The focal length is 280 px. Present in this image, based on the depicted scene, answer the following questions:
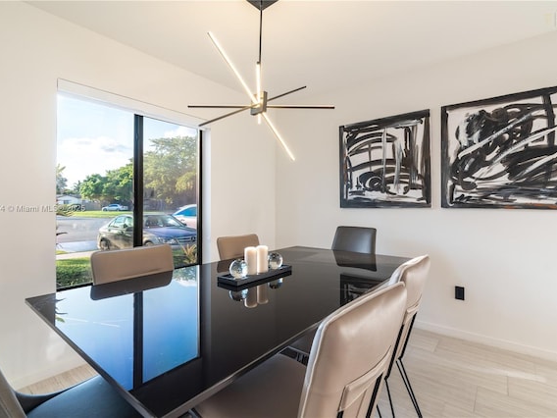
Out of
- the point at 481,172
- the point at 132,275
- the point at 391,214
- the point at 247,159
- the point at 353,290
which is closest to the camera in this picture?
the point at 353,290

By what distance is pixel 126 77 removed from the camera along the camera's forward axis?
7.97 ft

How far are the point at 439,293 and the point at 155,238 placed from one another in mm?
2841

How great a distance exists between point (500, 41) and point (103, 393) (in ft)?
11.6

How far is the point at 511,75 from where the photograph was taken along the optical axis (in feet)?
8.00

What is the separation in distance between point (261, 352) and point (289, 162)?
3235mm

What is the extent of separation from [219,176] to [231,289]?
81.1 inches

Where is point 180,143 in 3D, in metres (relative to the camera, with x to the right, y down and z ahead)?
(-1.06, -0.71, 3.06)

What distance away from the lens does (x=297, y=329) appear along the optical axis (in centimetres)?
97

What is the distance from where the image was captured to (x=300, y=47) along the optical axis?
8.18 feet

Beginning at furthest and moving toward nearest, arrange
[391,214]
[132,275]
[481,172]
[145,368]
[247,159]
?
[247,159]
[391,214]
[481,172]
[132,275]
[145,368]

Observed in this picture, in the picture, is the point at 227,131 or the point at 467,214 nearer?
the point at 467,214

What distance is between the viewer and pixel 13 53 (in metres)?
1.85

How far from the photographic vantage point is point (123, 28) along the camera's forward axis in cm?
220

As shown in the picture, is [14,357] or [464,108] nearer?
[14,357]

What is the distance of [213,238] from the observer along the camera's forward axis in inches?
125

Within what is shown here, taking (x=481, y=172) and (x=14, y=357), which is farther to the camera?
(x=481, y=172)

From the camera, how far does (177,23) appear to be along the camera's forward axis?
2.14 m

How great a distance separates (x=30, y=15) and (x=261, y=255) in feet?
7.52

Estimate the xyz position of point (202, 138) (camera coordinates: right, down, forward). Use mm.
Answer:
(-876, -805, 3236)

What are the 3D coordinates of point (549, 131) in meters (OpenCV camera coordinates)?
(2.12, -0.60, 2.25)

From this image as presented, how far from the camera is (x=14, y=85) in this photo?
6.09 feet

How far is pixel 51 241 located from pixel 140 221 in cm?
74
